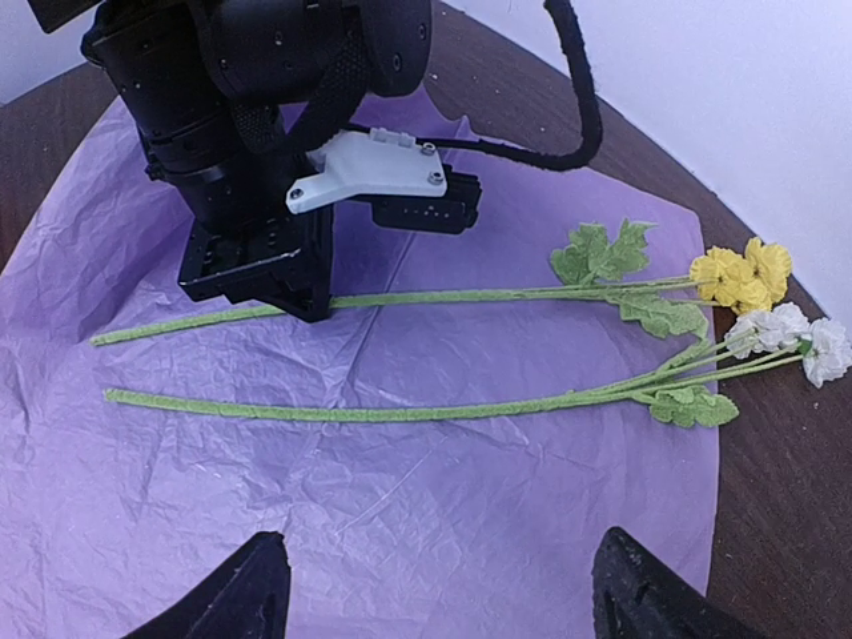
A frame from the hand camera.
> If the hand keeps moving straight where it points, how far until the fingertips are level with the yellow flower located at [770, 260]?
10.3 inches.
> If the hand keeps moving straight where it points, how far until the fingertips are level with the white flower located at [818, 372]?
7.7 inches.
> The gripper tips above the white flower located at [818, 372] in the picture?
No.
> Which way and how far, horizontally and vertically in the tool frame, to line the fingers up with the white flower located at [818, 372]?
13.6 inches right, then 3.1 inches down.
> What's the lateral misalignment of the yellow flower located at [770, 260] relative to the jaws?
12.1 inches right.
